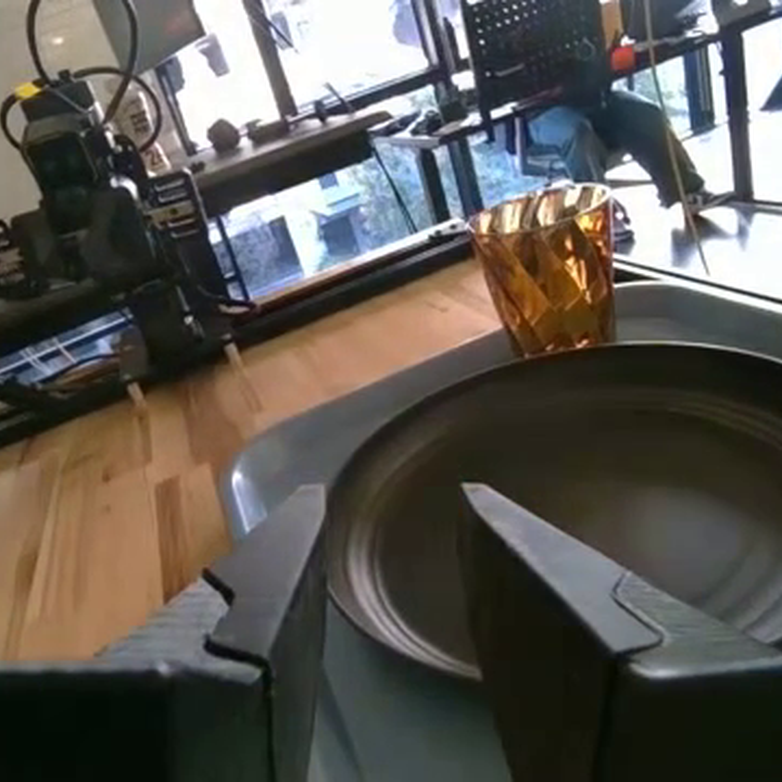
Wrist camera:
Query: Along the direction of approach, how far does the plate @ [624, 511] lie ahead of the tips? Report lengths in centimetres.
Result: around 19.7 cm
Query: Estimate the distance between the fingertips and the cup @ [548, 266]. Report lengths in centimetres.
Result: around 38.2 cm
Query: can u tell if the plate @ [624, 511] is left or right of gripper
Result: right
